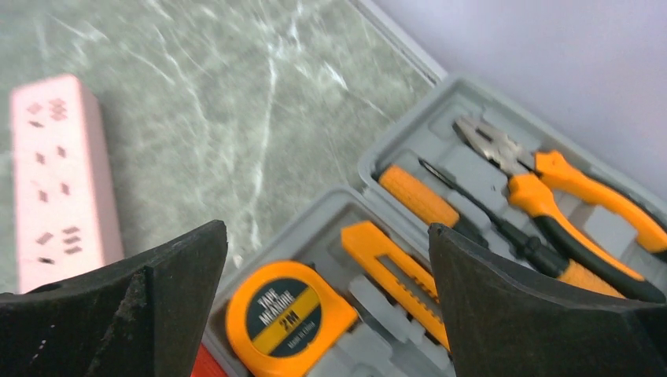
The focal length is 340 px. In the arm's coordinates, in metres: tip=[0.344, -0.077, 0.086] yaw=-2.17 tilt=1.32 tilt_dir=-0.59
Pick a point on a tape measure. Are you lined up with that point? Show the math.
Tape measure: pixel (287, 318)
Where the gripper would land if it went straight down: (333, 264)
Offset right in the image ≈ -0.023 m
Offset up in the image ≈ -0.033 m
Image right, in the arm's axes = (cos(yaw), sin(yaw)) = (cos(-2.17), sin(-2.17)) = (-0.564, -0.826)
Image up, in the arm's axes = (-sin(yaw), cos(yaw)) = (0.826, -0.564)
Move = offset right × image right + offset up × image up = -0.023 × (-0.564, -0.826) + (-0.033) × (0.826, -0.564) = (-0.014, 0.038) m
New position = tip + move = (0.344, -0.077) + (-0.014, 0.038) = (0.330, -0.039) m
Distance to move = √((-0.014)² + 0.038²) = 0.040 m
Lined up (within 0.02 m)? 0.040 ≥ 0.02, so no
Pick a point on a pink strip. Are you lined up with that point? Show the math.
Pink strip: pixel (59, 181)
Where the gripper would land if it went straight down: (333, 264)
Offset right in the image ≈ -0.169 m
Offset up in the image ≈ 0.046 m
Image right, in the arm's axes = (cos(yaw), sin(yaw)) = (cos(-2.17), sin(-2.17)) = (-0.564, -0.826)
Image up, in the arm's axes = (-sin(yaw), cos(yaw)) = (0.826, -0.564)
Move = offset right × image right + offset up × image up = -0.169 × (-0.564, -0.826) + 0.046 × (0.826, -0.564) = (0.133, 0.114) m
New position = tip + move = (0.344, -0.077) + (0.133, 0.114) = (0.477, 0.037) m
Distance to move = √(0.133² + 0.114²) = 0.175 m
Lined up (within 0.02 m)? 0.175 ≥ 0.02, so no
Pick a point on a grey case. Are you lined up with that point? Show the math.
Grey case: pixel (393, 157)
Where the gripper would land if it went straight down: (333, 264)
Offset right in the image ≈ 0.040 m
Offset up in the image ≈ 0.072 m
Image right, in the arm's axes = (cos(yaw), sin(yaw)) = (cos(-2.17), sin(-2.17)) = (-0.564, -0.826)
Image up, in the arm's axes = (-sin(yaw), cos(yaw)) = (0.826, -0.564)
Move = offset right × image right + offset up × image up = 0.040 × (-0.564, -0.826) + 0.072 × (0.826, -0.564) = (0.037, -0.074) m
New position = tip + move = (0.344, -0.077) + (0.037, -0.074) = (0.381, -0.151) m
Distance to move = √(0.037² + (-0.074)²) = 0.083 m
Lined up (within 0.02 m)? 0.083 ≥ 0.02, so no
